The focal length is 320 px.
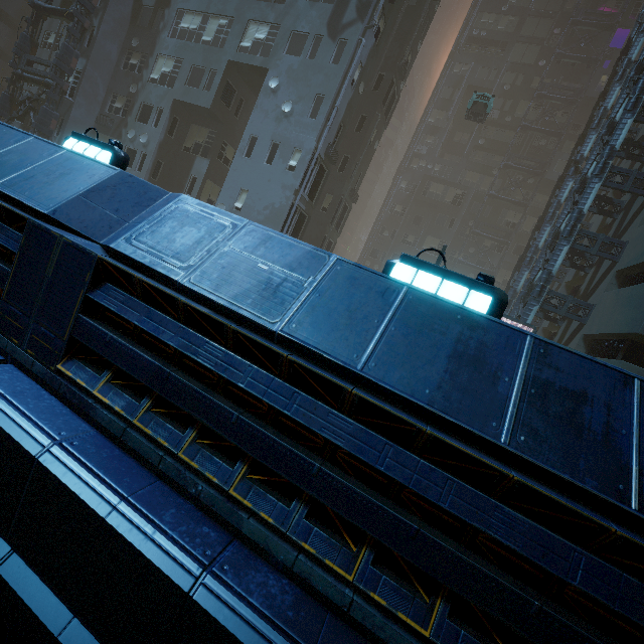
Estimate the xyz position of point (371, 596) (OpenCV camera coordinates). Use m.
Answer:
(0.30, 1.68, 1.97)

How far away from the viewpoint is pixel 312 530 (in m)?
2.16

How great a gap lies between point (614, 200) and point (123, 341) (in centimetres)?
2252

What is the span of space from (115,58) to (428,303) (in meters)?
30.2

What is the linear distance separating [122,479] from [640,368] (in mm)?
14381

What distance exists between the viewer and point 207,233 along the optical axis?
2986 mm

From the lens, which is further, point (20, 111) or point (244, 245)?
point (20, 111)

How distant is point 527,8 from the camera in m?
36.8

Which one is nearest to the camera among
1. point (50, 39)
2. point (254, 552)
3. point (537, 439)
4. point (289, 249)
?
point (537, 439)

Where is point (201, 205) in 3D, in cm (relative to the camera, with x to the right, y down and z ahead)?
(-121, -117, 324)

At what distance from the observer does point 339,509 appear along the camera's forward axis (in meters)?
2.08

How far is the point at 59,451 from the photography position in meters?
2.36

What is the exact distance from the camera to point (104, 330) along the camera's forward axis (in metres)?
2.77

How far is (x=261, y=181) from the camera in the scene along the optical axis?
18.2 meters

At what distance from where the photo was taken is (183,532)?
7.03 ft

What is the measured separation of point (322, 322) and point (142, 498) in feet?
5.82

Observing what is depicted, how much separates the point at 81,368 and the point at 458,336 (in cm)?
319

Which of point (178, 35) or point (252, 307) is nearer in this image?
point (252, 307)

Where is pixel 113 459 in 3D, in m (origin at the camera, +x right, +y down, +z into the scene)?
(-1.61, 1.06, 2.49)

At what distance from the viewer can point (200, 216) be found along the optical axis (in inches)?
123

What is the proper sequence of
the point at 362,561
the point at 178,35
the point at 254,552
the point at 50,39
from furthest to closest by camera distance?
the point at 50,39
the point at 178,35
the point at 254,552
the point at 362,561

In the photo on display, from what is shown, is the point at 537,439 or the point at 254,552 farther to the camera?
the point at 254,552

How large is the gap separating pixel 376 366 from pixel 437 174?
1712 inches
